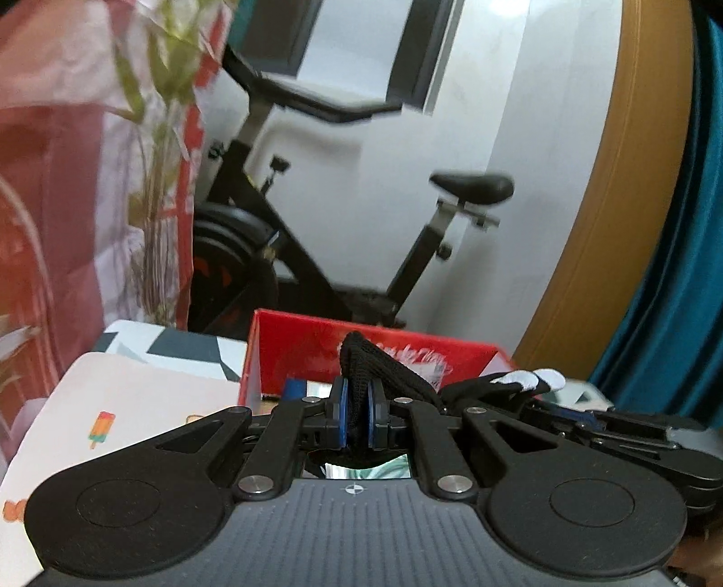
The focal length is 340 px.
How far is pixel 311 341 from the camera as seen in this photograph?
13.76 inches

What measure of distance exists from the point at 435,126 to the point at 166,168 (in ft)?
2.90

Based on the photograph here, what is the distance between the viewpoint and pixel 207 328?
91.8cm

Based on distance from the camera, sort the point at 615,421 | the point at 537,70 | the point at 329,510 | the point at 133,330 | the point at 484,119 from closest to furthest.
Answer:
the point at 329,510 < the point at 615,421 < the point at 133,330 < the point at 537,70 < the point at 484,119

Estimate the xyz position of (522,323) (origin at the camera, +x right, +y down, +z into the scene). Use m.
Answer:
(0.444, 0.053, 0.822)

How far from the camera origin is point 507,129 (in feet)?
3.20

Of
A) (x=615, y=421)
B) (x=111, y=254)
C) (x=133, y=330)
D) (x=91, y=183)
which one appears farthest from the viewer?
(x=133, y=330)

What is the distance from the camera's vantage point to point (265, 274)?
2.877 ft

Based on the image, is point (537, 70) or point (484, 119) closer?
point (537, 70)

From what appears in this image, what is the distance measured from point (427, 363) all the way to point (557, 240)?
584 millimetres

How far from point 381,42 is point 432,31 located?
213 millimetres

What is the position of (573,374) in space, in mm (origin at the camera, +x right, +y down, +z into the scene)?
(632, 203, 815)

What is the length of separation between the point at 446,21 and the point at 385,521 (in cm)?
142.1

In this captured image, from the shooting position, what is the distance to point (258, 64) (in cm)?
96.0

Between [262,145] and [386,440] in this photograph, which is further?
[262,145]

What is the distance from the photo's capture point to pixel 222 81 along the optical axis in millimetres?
823

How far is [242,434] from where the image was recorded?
8.4cm

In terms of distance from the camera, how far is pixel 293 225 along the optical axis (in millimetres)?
1114

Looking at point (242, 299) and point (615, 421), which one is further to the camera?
point (242, 299)

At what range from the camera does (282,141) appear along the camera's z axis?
0.99 metres

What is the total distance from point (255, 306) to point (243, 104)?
63.0 centimetres

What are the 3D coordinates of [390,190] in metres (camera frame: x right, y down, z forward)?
(0.120, -0.387, 1.102)

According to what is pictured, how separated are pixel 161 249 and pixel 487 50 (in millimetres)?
1198
